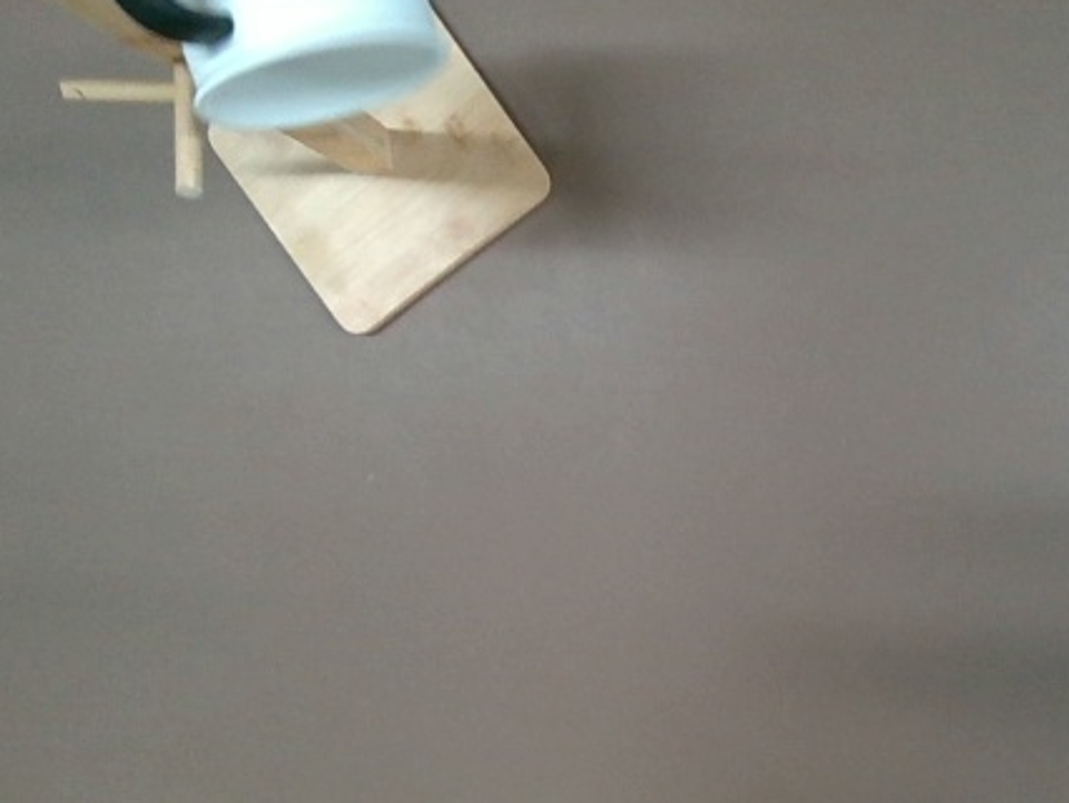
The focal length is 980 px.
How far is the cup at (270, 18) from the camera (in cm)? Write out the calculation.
Physical span ≈ 9.8 cm
Edge pixels: (134, 18), (435, 18)
Span in the image = 435 - 134 = 301 px
Depth = focal length * physical span / span in the image = 980 * 9.8 / 301 = 31.9 cm
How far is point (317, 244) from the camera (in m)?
0.603
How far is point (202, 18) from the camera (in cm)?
30.5
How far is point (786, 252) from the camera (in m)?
0.589
